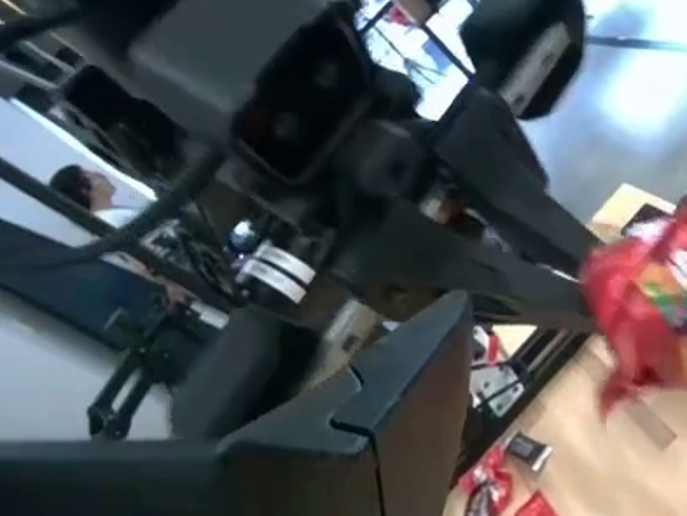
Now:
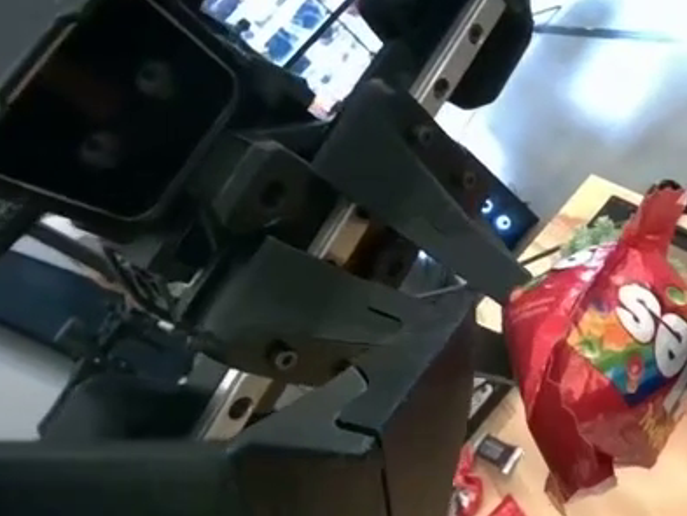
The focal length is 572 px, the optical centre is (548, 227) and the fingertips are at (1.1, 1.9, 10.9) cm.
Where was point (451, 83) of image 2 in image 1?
[526, 97]
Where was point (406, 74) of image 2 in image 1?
[493, 89]
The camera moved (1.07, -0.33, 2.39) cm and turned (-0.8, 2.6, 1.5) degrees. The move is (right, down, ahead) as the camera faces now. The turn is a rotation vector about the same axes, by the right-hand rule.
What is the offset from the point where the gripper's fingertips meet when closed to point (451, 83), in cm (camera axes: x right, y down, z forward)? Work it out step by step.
Match in image 1: (526, 97)
Lens distortion: small
Without the rotation = (526, 97) rotated by (0.8, -2.6, -1.5) degrees = (496, 89)
Parallax in x = 496 - 451 = 45 px
Pixels from centre = 496 - 548 = -52 px
Depth = (focal length × move right - pixels from centre × move ahead) / parallax = (572 × 1.07 - (-52) × 2.39) / 45 = (612.04 - (-124.28)) / 45 = 736.32 / 45 = 16.4 cm
Right of the camera = (x - centre x) × depth / focal length = (451 - 548) × 16.4 / 572 = -2.8 cm
Down from the camera = (y - centre y) × depth / focal length = (83 - 227) × 16.4 / 572 = -4.1 cm
Offset = (right, down, depth) - fingertips = (-2.8, -4.1, 16.4) - (1.1, 1.9, 10.9) = (-3.9, -6.0, 5.5) cm
Between the fingers? no
